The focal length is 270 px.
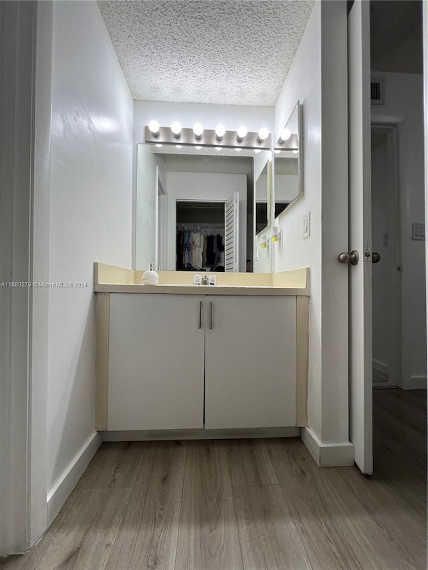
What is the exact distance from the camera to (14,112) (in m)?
0.78

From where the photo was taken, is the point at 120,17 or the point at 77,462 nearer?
the point at 77,462

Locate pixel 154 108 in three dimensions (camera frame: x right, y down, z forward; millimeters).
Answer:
(-445, -1314, 1974)

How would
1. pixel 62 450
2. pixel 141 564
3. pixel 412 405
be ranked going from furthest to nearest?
pixel 412 405
pixel 62 450
pixel 141 564

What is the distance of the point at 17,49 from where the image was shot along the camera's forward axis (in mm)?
777

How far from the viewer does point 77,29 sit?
3.56 ft

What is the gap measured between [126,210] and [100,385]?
1.13 m

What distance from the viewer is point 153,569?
2.38 feet

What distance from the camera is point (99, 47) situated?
132cm

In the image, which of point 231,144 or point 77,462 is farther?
point 231,144

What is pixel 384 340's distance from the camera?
93.2 inches

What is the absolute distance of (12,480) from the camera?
778mm

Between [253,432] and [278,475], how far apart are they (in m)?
0.28

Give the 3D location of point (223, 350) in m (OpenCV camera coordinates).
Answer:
(0.05, 0.33, 1.34)

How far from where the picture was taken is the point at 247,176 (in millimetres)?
2018

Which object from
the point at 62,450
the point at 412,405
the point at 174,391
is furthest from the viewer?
the point at 412,405

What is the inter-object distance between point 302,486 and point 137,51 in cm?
237

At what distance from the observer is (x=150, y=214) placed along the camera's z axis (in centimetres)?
199

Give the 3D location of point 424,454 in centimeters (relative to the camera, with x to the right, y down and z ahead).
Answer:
(99, 80, 125)

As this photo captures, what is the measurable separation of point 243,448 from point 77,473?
2.42 ft

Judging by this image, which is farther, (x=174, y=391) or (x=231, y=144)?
(x=231, y=144)

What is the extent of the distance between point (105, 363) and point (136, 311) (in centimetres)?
30

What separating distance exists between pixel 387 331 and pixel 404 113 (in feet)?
5.72
